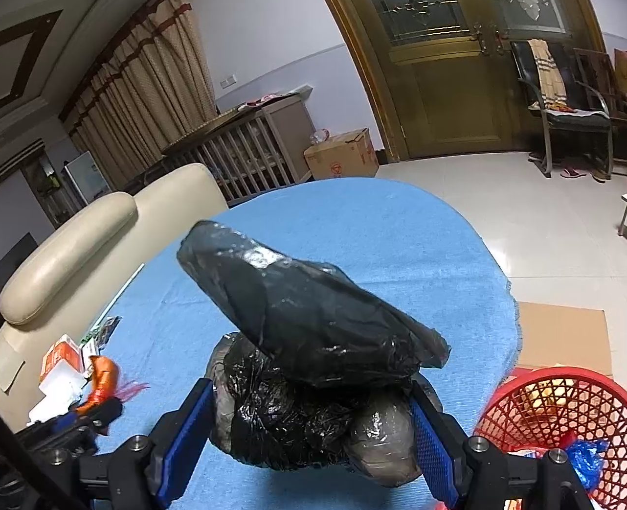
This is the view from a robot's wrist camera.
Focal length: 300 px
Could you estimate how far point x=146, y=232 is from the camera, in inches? ~32.8in.
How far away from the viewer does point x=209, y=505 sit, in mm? ~179mm.
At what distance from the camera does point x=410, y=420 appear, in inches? ~3.6in.
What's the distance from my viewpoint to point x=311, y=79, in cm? ~229.6cm.
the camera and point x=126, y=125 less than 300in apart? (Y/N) Y.
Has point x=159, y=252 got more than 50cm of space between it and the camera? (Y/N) Y.
